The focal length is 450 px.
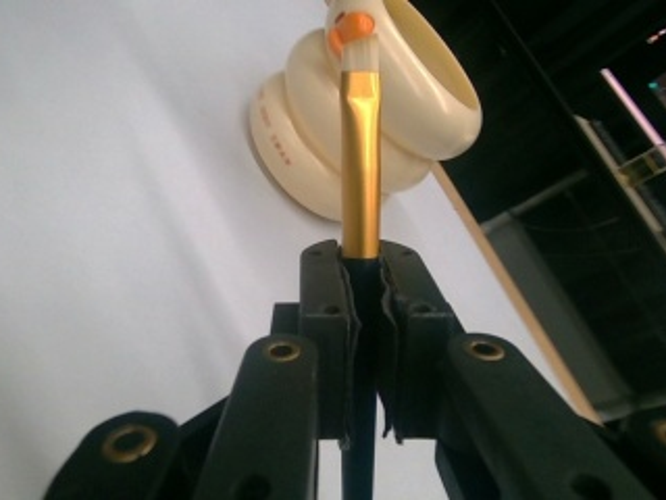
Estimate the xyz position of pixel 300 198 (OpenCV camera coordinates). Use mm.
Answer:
(-18, -28, 251)

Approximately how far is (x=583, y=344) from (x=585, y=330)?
0.06 meters

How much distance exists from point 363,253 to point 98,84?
16.9 centimetres

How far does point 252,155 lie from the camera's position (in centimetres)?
25.4

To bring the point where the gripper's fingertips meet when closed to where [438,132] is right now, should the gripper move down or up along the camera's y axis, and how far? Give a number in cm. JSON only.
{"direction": "up", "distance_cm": 6.3}

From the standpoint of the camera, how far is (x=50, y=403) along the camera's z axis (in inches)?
5.03

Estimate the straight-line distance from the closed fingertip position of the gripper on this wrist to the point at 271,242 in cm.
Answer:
12.3

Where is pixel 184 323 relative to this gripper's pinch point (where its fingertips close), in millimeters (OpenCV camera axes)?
(-62, 22, 59)

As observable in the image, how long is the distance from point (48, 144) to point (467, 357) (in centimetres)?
17.1

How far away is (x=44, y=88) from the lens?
0.18 m

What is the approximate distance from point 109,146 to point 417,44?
0.18 metres

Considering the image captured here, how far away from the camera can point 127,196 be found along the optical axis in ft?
0.59

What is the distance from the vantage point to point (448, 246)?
1.254ft

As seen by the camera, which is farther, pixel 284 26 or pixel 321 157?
pixel 284 26

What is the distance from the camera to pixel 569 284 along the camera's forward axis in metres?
1.69

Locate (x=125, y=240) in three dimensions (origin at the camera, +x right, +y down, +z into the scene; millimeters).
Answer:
(-79, -4, 170)

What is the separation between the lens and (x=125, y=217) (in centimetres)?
17.5

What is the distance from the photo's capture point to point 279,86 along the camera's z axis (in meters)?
0.24

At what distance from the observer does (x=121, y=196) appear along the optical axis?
0.587ft

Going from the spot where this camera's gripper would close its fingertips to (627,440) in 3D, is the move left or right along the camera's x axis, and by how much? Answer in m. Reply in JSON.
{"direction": "right", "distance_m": 0.029}

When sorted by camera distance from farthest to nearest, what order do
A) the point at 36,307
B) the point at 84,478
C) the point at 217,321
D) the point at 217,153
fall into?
1. the point at 217,153
2. the point at 217,321
3. the point at 36,307
4. the point at 84,478

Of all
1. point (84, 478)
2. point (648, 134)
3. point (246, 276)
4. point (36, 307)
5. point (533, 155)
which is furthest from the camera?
point (533, 155)

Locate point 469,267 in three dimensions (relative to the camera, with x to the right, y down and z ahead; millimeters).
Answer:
(116, 15, 392)

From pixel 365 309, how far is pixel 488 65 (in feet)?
6.64

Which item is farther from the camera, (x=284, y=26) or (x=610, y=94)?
(x=610, y=94)

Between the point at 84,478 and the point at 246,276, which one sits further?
the point at 246,276

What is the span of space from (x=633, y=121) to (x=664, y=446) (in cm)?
175.5
